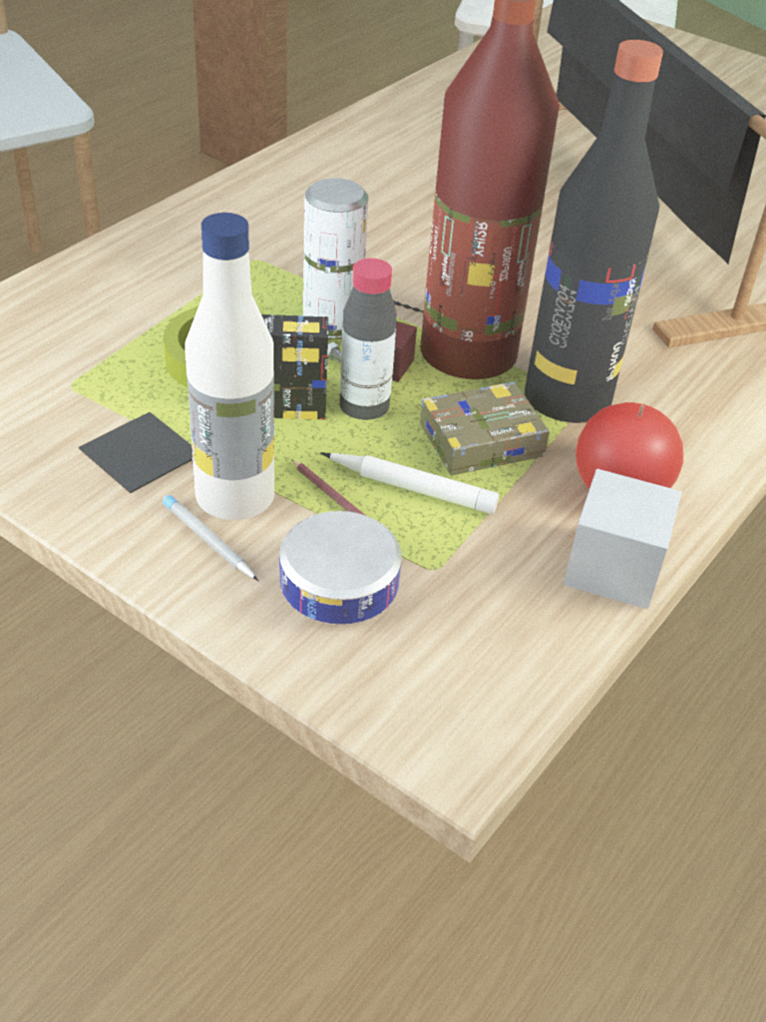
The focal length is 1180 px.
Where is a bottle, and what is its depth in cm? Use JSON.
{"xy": [597, 253], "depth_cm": 87.8}
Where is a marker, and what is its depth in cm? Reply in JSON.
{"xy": [419, 481], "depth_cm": 90.3}
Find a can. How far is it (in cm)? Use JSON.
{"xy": [332, 247], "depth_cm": 98.6}
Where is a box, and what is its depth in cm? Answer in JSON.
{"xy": [483, 428], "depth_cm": 93.2}
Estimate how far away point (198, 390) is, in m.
0.806
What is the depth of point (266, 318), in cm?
92.7
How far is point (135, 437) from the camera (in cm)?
93.9
